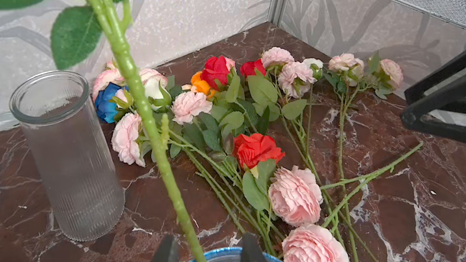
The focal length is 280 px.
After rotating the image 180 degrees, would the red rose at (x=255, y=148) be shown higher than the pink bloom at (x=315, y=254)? No.
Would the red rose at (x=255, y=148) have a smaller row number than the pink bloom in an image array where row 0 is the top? Yes.
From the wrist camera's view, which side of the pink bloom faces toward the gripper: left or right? Left.
